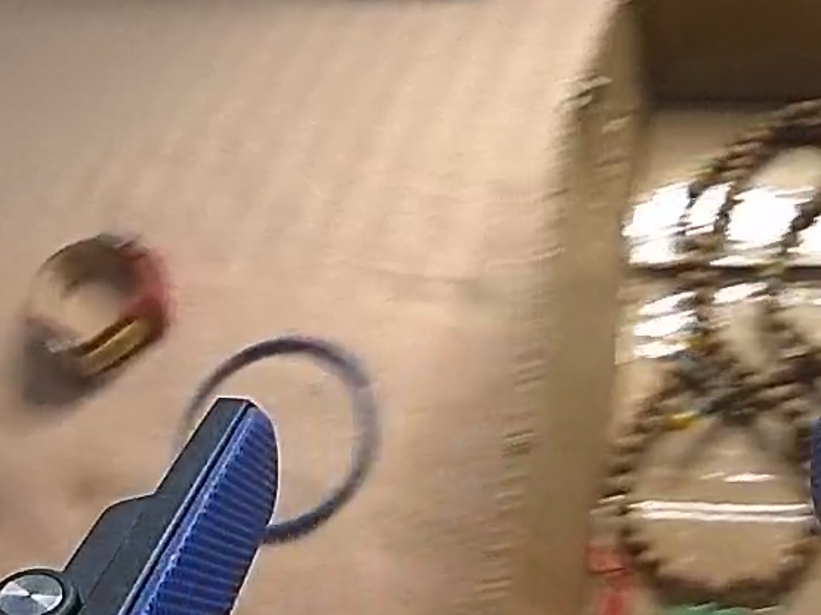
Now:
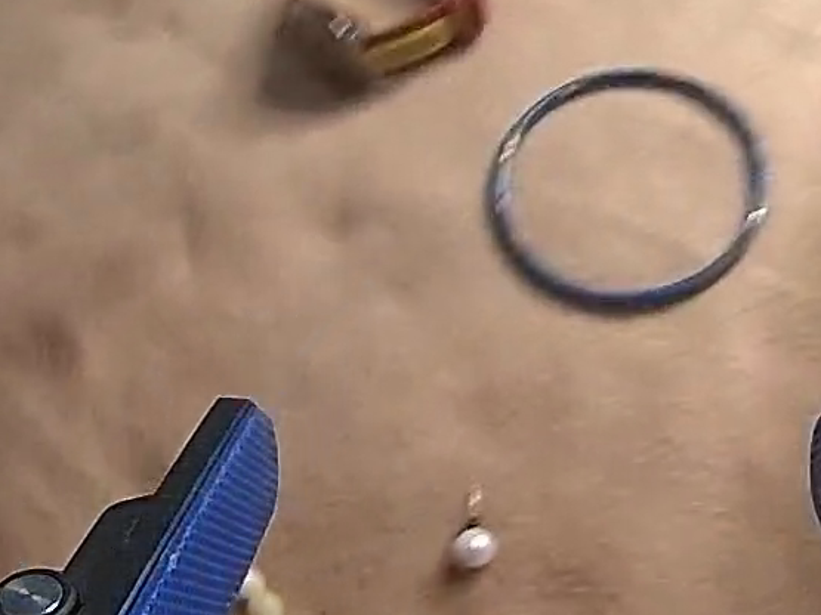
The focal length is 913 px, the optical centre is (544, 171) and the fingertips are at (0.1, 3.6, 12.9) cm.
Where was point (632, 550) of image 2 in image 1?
out of view
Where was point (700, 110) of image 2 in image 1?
[325, 364]
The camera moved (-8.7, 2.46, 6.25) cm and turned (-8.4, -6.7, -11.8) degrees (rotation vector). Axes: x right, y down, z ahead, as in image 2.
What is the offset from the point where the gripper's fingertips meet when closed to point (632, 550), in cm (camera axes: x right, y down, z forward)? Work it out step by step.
In image 1: out of view, so can't triangulate
Estimated depth ≈ 18.2 cm
Right of the camera ≈ 1.9 cm
Down from the camera ≈ 8.1 cm
Offset = (right, down, depth) - fingertips = (1.9, 8.1, 18.2) - (0.1, 3.6, 12.9) = (1.8, 4.5, 5.3) cm
Between the fingers? no
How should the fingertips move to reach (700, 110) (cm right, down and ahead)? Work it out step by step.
In image 1: (325, 364)
Lens distortion: small
With the camera's turn undone = (325, 364) rotated by (8.4, 6.7, 11.8) degrees = (418, 190)
Parallax in x = 418 - 700 = -282 px
Pixels from centre = 418 - 544 = -126 px
Depth = (focal length × move right - pixels from centre × move ahead) / parallax = (913 × (-8.7) - (-126) × 6.25) / (-282) = (-7943.1 - (-787.5)) / (-282) = -7155.6 / (-282) = 25.4 cm
Right of the camera = (x - centre x) × depth / focal length = (700 - 544) × 25.4 / 913 = 4.3 cm
Down from the camera = (y - centre y) × depth / focal length = (110 - 171) × 25.4 / 913 = -1.7 cm
Offset = (right, down, depth) - fingertips = (4.3, -1.7, 25.4) - (0.1, 3.6, 12.9) = (4.2, -5.3, 12.5) cm
Between the fingers? no
